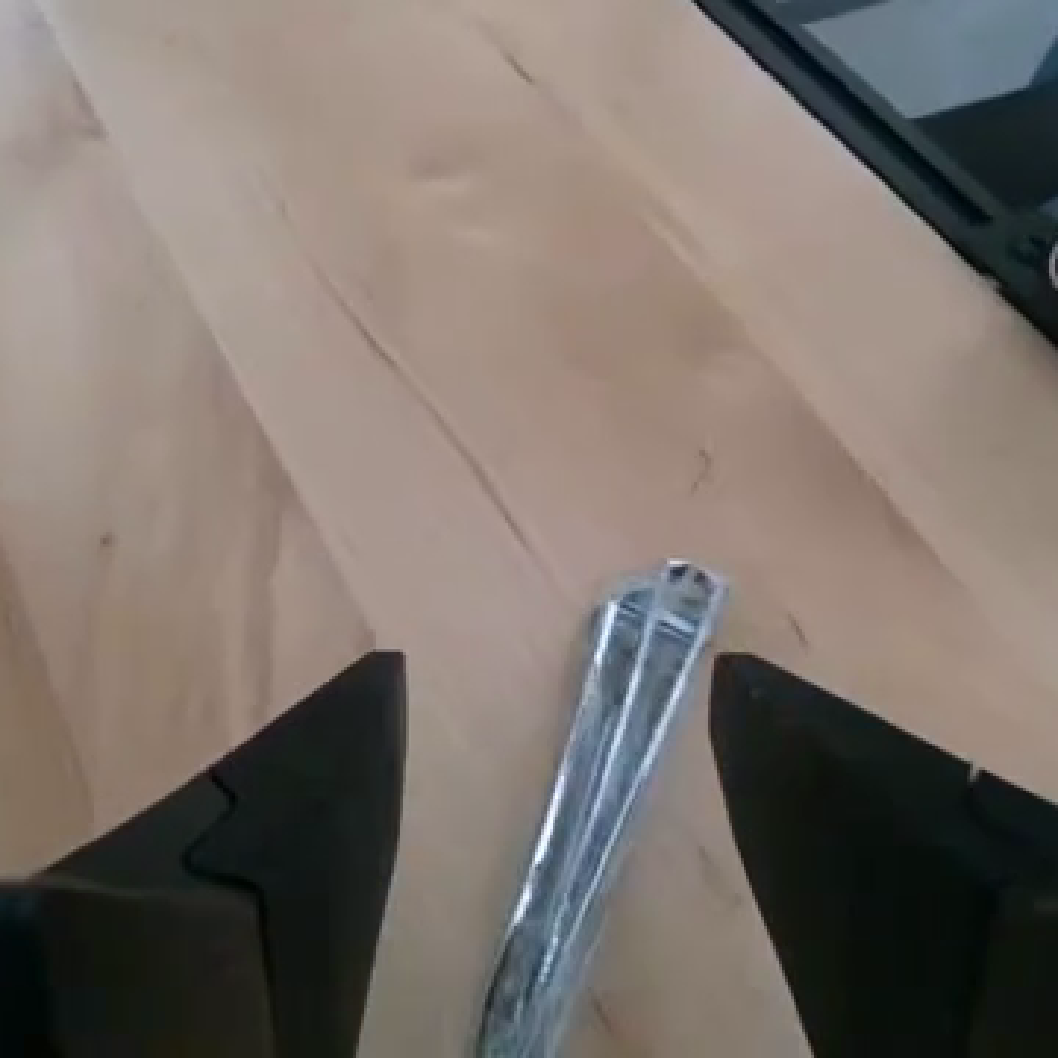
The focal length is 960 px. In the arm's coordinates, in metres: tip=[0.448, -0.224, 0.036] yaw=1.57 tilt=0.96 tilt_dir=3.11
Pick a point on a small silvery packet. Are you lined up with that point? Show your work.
Small silvery packet: at (603, 777)
Spot straight below the gripper: (539, 800)
Offset right in the image ≈ 0.009 m
Offset up in the image ≈ 0.003 m
Image right, in the arm's axes = (cos(yaw), sin(yaw)) = (cos(1.57), sin(1.57)) = (0.001, 1.000)
Image up, in the arm's axes = (-sin(yaw), cos(yaw)) = (-1.000, 0.001)
Move = offset right × image right + offset up × image up = 0.009 × (0.001, 1.000) + 0.003 × (-1.000, 0.001) = (-0.003, 0.009) m
Target = tip + move = (0.448, -0.224) + (-0.003, 0.009) = (0.445, -0.215) m
Length of the move = √((-0.003)² + 0.009²) = 0.009 m
Lined up (within 0.02 m)? 0.009 < 0.02, so yes
